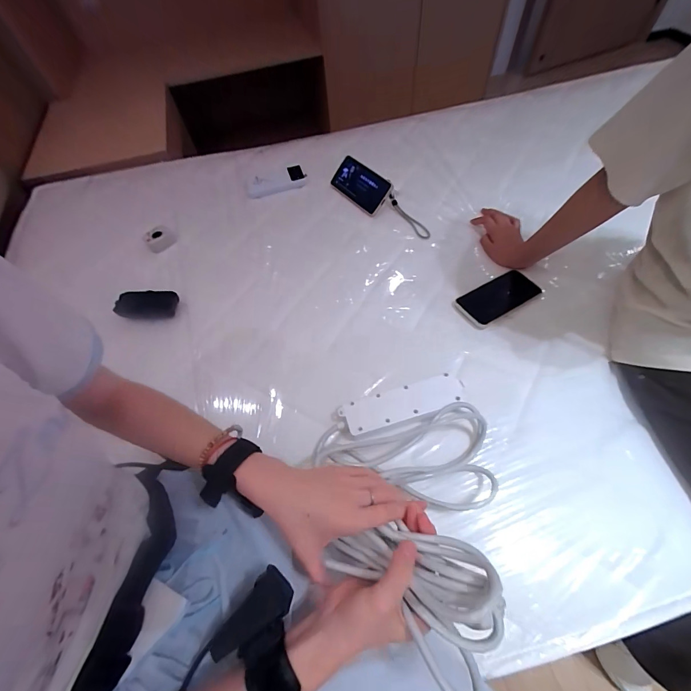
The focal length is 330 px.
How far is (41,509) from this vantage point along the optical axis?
196mm

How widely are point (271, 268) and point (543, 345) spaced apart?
0.571 metres

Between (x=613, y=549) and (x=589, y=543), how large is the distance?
0.027m

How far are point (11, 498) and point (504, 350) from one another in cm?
58.7

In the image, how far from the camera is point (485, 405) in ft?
1.652

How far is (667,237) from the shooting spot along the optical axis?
0.474 m

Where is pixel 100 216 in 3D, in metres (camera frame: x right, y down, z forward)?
(-0.661, -0.349, 0.897)

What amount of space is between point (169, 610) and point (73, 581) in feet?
0.380

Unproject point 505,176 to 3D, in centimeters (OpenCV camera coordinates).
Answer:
(39.5, -41.8, 82.4)

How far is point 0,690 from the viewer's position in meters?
0.168

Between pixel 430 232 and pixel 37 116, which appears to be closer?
pixel 430 232

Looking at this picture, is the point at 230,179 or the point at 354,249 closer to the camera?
the point at 354,249

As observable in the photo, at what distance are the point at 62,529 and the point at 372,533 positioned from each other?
0.245 metres

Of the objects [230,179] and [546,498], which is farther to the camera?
[230,179]

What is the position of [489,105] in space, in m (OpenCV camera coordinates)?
(0.470, -0.782, 1.084)

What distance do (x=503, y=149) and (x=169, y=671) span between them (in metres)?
1.143

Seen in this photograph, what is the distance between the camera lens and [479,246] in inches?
27.34

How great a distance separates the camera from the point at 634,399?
0.500m

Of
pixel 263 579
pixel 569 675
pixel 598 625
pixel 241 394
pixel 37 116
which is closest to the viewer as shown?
pixel 263 579

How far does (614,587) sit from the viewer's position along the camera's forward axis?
395mm

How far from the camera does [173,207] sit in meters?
0.900

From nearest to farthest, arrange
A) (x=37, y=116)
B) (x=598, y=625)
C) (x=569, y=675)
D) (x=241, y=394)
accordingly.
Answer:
1. (x=598, y=625)
2. (x=241, y=394)
3. (x=569, y=675)
4. (x=37, y=116)

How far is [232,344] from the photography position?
2.015 feet
